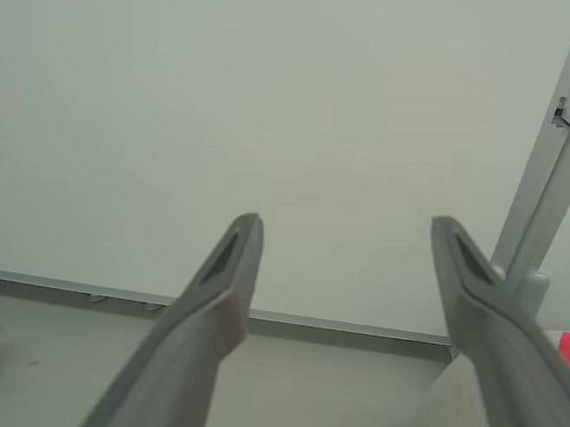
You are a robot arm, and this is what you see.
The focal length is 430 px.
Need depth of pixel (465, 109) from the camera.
It's roughly 482 mm from the lens.
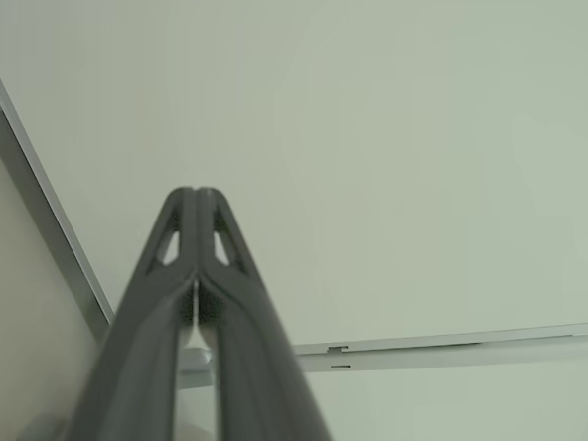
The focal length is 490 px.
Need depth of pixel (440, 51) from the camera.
It's roughly 586 mm from the lens.
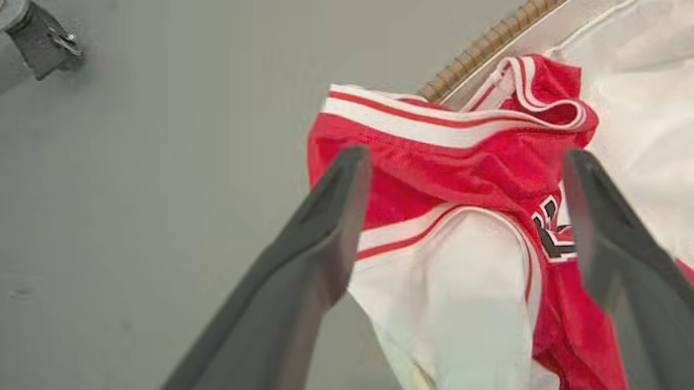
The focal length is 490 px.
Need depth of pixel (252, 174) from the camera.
It's roughly 420 mm from the lens.
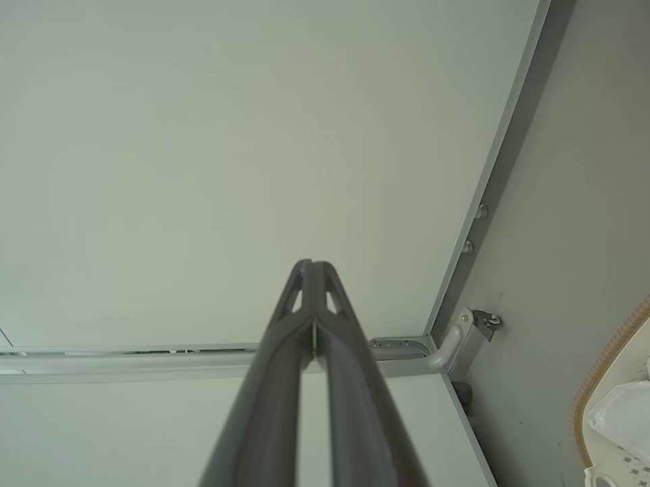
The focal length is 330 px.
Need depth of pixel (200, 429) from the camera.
It's roughly 660 mm from the lens.
